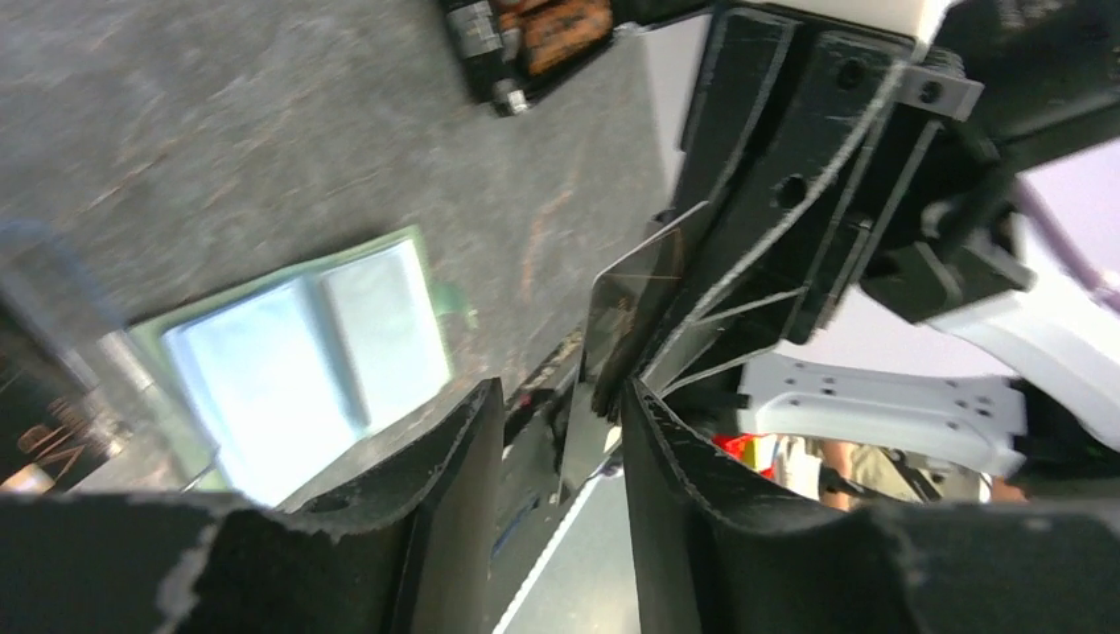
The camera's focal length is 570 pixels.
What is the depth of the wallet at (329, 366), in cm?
29.8
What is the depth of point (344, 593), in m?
0.050
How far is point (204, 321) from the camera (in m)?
0.245
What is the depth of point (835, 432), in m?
0.453
